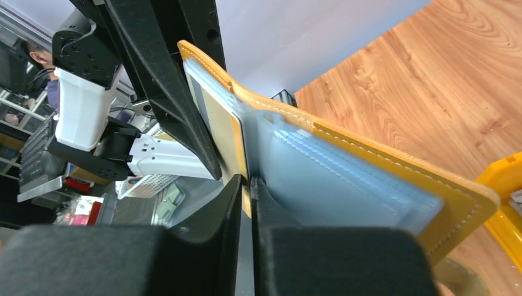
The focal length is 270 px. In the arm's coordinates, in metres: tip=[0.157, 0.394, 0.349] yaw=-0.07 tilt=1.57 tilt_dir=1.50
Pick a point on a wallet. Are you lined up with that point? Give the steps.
Wallet: pixel (343, 181)
Where the gripper would land if it went straight down: (247, 181)
Gap right in the picture ≈ 0.058 m
Gap up in the picture ≈ -0.033 m
Picture right, in the arm's axes = (cos(yaw), sin(yaw)) = (cos(-0.07), sin(-0.07)) = (0.998, -0.070)
Picture up, in the arm's axes = (-sin(yaw), cos(yaw)) = (0.070, 0.998)
Move = gap right × picture right + gap up × picture up = 0.058 × (0.998, -0.070) + (-0.033) × (0.070, 0.998) = (0.056, -0.037) m
Goal = tip + move = (0.157, 0.394) + (0.056, -0.037) = (0.213, 0.357) m
Length of the move = √(0.056² + (-0.037)²) = 0.067 m
Lined up (within 0.02 m)? 0.067 ≥ 0.02, so no
